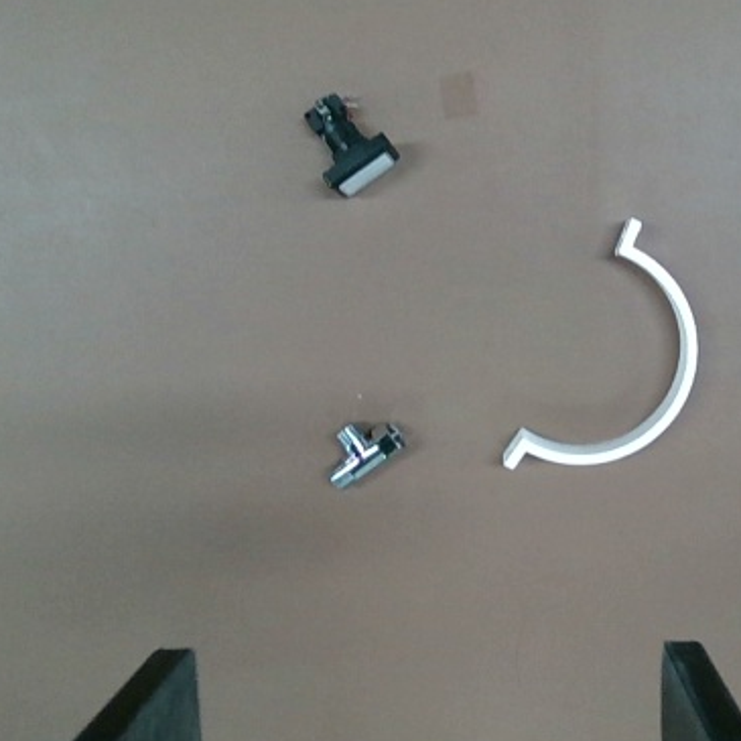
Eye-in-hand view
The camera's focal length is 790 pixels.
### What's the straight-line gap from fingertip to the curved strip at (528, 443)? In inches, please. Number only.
15.9

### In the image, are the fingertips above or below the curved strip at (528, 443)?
below

